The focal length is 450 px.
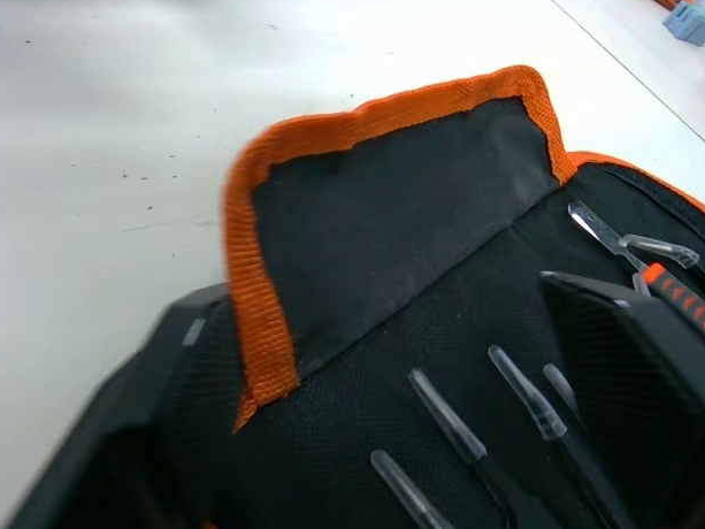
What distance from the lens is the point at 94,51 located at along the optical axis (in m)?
0.14

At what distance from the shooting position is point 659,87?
28.4 cm

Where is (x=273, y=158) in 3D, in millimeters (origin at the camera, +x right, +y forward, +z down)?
(-21, 117, -28)

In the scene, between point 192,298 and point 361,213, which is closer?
point 192,298

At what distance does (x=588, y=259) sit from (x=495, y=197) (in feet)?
0.14

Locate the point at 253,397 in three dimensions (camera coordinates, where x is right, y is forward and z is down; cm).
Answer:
(-2.0, 9.2, 2.7)

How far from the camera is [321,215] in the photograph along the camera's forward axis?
0.386ft

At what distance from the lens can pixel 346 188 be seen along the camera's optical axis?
125mm

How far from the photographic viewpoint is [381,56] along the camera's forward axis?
18.9 centimetres

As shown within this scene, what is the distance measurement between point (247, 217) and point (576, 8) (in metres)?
0.35

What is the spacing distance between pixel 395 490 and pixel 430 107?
0.12 meters

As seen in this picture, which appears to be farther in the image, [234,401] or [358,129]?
[358,129]

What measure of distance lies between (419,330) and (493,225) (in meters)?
0.05

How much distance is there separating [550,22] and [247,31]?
0.736 ft

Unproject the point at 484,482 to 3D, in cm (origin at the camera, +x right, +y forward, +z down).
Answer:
(3.0, 10.0, 4.9)

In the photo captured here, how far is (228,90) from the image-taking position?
14.6cm

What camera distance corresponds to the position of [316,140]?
0.409 ft

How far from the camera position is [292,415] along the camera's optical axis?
0.09 metres

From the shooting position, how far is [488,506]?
0.10 metres

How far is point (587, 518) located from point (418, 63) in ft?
0.58

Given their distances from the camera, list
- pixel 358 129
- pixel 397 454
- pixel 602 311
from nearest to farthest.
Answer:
pixel 602 311 < pixel 397 454 < pixel 358 129

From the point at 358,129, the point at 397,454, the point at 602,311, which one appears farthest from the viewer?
the point at 358,129

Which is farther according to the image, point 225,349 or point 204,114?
point 204,114
